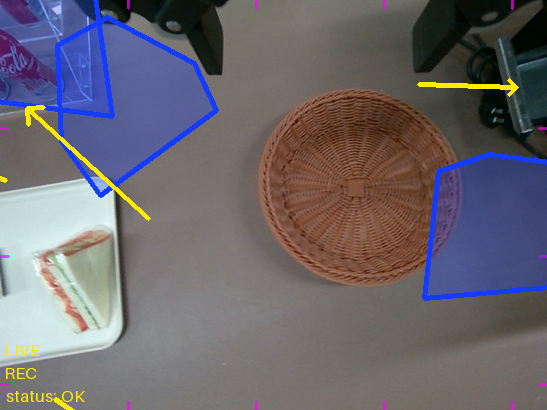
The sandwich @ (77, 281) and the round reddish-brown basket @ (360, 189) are 42.2 centimetres apart.
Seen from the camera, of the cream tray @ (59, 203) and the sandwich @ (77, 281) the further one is the cream tray.
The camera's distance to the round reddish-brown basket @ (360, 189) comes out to 51.4 centimetres.
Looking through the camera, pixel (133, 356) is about 48.9 centimetres away.
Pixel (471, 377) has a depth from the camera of 47.0 centimetres.
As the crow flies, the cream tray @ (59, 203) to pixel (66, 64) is 25.6 centimetres.
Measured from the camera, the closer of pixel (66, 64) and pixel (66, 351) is pixel (66, 351).
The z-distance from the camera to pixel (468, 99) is 55.6 centimetres.
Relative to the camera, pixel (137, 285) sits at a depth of 51.0 centimetres.
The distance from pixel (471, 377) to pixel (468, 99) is 43.4 centimetres.
